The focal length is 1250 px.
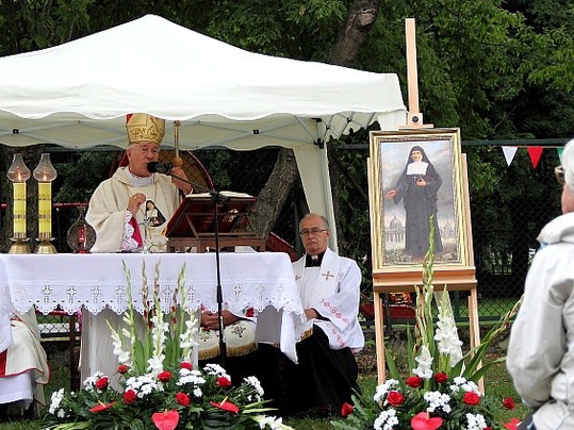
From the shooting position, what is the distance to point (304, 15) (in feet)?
35.7

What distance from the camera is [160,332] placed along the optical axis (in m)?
6.83

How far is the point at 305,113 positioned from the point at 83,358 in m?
2.10

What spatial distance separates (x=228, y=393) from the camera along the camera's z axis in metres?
7.06

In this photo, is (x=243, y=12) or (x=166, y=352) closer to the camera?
(x=166, y=352)

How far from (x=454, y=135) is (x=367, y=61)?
4.75 m

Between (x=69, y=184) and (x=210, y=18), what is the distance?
6.06m

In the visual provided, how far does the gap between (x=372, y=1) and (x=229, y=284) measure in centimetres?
438

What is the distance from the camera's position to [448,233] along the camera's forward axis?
23.9 feet

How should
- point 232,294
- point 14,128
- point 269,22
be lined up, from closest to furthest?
point 232,294 < point 14,128 < point 269,22

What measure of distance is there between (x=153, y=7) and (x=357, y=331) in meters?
4.68

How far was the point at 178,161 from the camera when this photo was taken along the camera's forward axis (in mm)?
8774

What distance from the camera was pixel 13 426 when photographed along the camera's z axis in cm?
823

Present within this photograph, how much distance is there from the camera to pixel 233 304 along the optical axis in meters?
7.47

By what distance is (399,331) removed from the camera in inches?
461

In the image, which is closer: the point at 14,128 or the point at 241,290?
the point at 241,290

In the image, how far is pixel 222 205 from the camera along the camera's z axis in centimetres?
784

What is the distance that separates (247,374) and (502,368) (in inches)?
137

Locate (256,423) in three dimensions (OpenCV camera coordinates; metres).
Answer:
(-0.17, 1.17, 7.05)

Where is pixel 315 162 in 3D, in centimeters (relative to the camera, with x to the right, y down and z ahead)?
(23, -43, 1012)

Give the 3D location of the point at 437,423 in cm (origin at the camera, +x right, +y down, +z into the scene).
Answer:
(74, 103, 615)

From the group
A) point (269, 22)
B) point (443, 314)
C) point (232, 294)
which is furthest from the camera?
point (269, 22)

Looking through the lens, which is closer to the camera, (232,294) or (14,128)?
(232,294)
